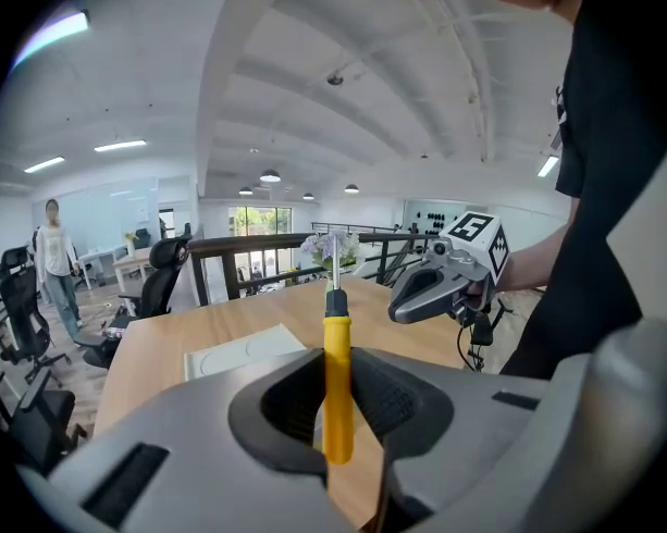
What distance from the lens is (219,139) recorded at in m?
3.20

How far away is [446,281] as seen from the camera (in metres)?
0.18

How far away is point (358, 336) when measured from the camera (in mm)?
496

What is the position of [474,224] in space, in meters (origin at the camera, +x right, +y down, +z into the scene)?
(0.197, -0.060, 0.184)

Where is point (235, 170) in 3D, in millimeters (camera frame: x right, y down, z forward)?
(-3623, -3572, 5120)

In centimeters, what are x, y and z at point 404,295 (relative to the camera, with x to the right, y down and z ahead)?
(9.2, 3.7, 20.2)

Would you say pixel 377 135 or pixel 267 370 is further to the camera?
pixel 377 135

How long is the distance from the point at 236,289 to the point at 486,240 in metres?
0.92

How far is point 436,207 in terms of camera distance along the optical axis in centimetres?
516.5

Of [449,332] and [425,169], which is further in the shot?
[425,169]

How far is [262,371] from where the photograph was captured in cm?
7.2

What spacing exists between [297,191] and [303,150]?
2096 millimetres

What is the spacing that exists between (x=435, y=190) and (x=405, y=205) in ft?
4.26

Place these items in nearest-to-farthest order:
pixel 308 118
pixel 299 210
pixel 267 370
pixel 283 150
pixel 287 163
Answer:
pixel 267 370, pixel 308 118, pixel 283 150, pixel 287 163, pixel 299 210

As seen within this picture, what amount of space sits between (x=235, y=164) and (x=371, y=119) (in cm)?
459.3

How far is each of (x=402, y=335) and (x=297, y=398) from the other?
51.7 cm

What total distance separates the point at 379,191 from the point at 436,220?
2.35 metres

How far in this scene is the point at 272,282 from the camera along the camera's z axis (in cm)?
89.6

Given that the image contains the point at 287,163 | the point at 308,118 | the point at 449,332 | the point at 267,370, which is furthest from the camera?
the point at 287,163

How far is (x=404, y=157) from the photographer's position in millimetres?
4573

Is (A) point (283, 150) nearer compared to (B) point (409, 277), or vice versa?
(B) point (409, 277)

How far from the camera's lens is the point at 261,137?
354.1cm

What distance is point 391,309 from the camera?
192 mm
